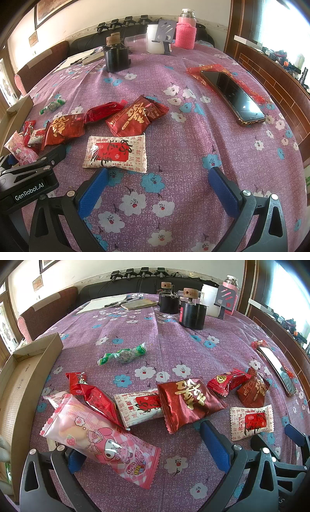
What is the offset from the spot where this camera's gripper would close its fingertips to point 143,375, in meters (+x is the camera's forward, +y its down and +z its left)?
(0.021, -0.050, 0.008)

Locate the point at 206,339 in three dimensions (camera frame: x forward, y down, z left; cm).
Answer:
(20.3, -9.4, -11.2)

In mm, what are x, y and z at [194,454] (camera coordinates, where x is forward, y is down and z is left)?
(95, 63, -42)

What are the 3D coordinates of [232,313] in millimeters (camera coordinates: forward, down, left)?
(341, -313, -351)

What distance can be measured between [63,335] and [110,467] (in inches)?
12.60

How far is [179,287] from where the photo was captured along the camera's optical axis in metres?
0.953

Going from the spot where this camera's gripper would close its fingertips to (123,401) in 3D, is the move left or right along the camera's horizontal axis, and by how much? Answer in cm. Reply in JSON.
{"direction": "left", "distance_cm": 2.2}

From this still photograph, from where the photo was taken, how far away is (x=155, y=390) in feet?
0.420

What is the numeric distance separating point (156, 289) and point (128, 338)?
1266 mm

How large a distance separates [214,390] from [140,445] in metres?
0.095

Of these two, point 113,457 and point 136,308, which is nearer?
point 113,457

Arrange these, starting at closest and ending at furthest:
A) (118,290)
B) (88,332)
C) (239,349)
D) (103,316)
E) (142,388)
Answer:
(142,388)
(239,349)
(88,332)
(103,316)
(118,290)

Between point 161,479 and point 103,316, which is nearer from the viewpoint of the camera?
point 161,479

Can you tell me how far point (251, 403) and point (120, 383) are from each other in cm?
17.5

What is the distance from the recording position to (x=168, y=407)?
0.337 feet

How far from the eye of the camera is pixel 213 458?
73 mm

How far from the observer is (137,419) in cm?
9.5

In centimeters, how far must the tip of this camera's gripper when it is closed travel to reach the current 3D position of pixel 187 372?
7.9

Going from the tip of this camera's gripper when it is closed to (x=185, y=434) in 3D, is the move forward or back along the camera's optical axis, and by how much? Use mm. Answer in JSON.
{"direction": "back", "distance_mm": 23}

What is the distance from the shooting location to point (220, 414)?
0.384ft

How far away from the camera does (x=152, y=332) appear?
0.206 metres

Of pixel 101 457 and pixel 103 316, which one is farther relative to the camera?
pixel 103 316

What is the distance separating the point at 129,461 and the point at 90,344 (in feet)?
0.682

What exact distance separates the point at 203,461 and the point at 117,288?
5.138ft

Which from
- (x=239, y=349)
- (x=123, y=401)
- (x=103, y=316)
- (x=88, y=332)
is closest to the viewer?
(x=123, y=401)

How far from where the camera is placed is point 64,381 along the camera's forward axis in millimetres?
147

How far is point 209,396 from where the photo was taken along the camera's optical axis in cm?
10.4
